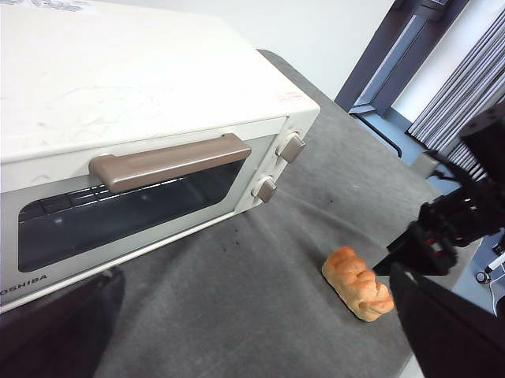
- grip width for the bread: 2.3 inches
- estimated depth of the bread: 18.8 inches
